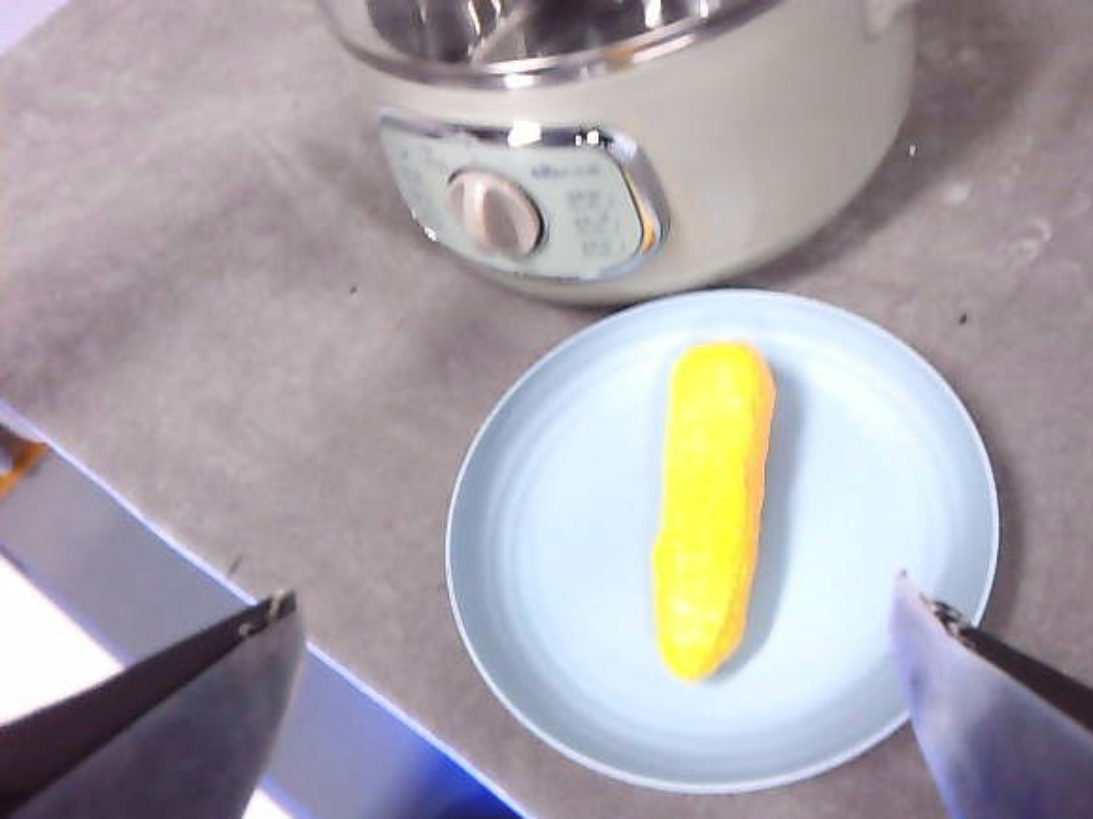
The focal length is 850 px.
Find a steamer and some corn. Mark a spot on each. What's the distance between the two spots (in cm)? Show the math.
Steamer: at (778, 133), depth ~ 31.4 cm
Corn: at (720, 499), depth ~ 30.0 cm
Offset across the image ~ 13.6 cm
Depth offset = 31.4 - 30.0 = 1.4 cm
Total distance = sqrt(offset across the image**2 + depth offset**2) = sqrt(13.6**2 + 1.4**2) = 13.7 cm
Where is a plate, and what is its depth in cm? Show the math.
Position in the image: (873, 491)
Edge pixels: (559, 750), (879, 328)
Size in pixels = sqrt((879 - 559)**2 + (750 - 328)**2) = 530 px
Real size ~ 19.8 cm
Distance from the camera = focal length * real size / size in pixels = 850 * 19.8 / 530 = 31.8 cm
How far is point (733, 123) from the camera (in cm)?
30.2
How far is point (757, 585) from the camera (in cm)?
31.4
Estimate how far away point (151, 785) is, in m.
0.087
